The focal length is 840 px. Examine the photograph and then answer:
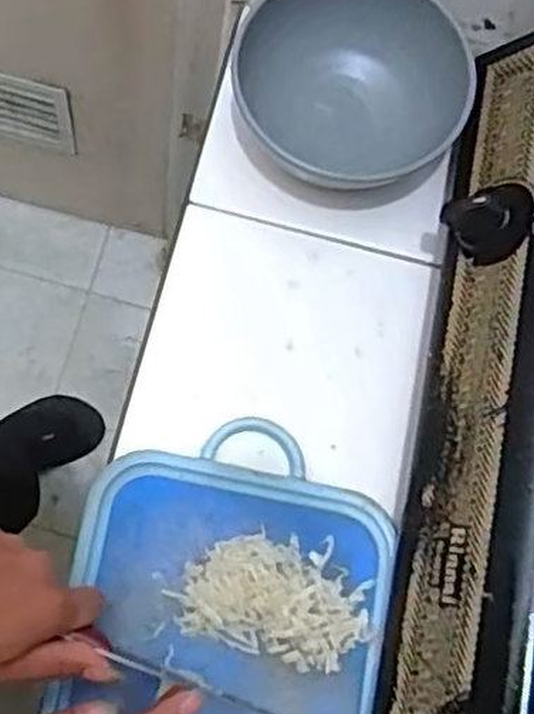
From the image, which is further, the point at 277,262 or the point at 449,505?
the point at 277,262

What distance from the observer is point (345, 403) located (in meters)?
0.596

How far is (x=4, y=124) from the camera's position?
1163mm

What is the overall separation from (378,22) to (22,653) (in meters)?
0.482

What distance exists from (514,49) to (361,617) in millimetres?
391

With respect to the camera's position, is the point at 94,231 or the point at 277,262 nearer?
the point at 277,262

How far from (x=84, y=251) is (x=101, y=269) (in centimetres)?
4.8

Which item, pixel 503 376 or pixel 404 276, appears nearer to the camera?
pixel 503 376

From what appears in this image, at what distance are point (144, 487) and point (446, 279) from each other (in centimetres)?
24.4

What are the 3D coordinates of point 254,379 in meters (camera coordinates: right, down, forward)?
(-0.010, 0.015, 0.594)

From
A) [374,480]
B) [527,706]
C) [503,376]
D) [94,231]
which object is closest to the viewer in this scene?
[527,706]

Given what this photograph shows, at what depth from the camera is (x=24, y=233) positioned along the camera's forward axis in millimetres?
1447

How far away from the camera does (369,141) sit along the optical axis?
64.4cm

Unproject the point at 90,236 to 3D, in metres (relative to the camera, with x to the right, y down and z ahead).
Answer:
(-0.312, -0.212, 1.456)

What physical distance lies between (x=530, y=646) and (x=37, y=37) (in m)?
0.799

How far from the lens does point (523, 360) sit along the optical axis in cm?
51.3

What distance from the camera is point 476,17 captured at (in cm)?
63.7

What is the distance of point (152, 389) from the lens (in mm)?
586

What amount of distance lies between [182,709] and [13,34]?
78.0 centimetres

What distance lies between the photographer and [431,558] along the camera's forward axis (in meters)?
0.519

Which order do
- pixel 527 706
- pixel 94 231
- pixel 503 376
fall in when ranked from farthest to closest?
pixel 94 231
pixel 503 376
pixel 527 706

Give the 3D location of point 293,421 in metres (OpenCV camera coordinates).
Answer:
(0.016, 0.043, 0.590)

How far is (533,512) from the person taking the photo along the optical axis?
0.483m
